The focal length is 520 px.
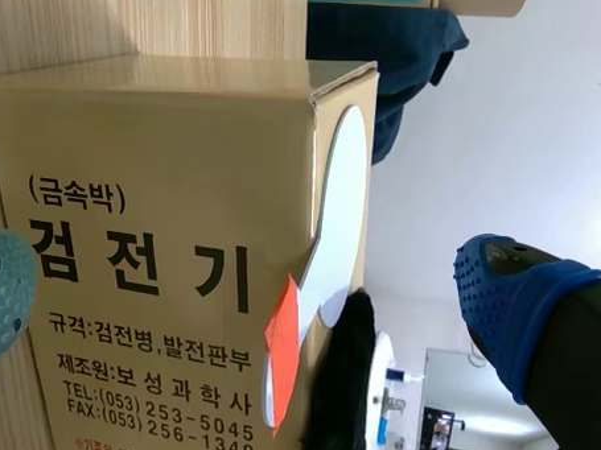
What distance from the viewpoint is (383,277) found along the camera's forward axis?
2435 millimetres

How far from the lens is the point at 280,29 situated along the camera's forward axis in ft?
1.350

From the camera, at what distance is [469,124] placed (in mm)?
1418

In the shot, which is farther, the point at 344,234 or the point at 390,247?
the point at 390,247

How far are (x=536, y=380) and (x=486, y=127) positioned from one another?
143.3 centimetres

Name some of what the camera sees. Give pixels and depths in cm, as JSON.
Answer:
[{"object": "box", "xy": [167, 283], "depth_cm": 15.1}]

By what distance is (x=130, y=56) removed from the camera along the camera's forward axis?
21.6 centimetres

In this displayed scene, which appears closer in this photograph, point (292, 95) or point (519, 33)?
point (292, 95)

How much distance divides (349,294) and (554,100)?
50.63 inches

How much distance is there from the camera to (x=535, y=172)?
153.6 centimetres

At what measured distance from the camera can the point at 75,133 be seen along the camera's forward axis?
0.467ft

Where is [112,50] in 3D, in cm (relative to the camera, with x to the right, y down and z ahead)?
(-7.9, -7.3, 21.7)

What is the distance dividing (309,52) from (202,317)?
17.17 inches

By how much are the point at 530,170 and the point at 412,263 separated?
0.799 m

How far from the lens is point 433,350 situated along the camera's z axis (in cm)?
265.8

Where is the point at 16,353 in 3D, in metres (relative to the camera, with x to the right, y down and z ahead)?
(-0.098, 0.044, 0.174)

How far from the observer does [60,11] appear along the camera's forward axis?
18.4 cm
